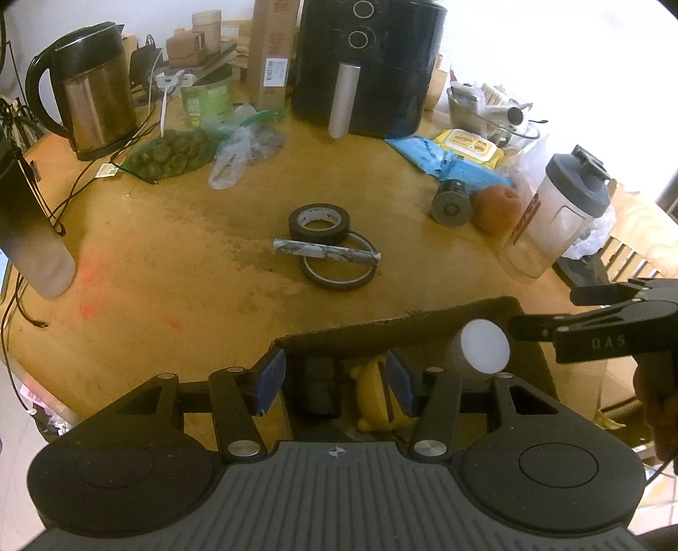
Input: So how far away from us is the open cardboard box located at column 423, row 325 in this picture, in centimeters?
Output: 26.8 cm
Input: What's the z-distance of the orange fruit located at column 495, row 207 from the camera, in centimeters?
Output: 39.8 cm
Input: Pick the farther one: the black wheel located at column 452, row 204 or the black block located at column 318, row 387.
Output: The black wheel
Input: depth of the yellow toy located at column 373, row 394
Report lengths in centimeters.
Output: 24.5 cm
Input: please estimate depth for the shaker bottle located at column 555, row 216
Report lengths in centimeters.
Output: 29.5 cm
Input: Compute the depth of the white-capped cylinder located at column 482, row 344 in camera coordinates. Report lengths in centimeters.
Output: 24.9 cm
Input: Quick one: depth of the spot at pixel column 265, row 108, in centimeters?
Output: 54.2 cm
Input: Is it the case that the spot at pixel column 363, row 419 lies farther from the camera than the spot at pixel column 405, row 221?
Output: No
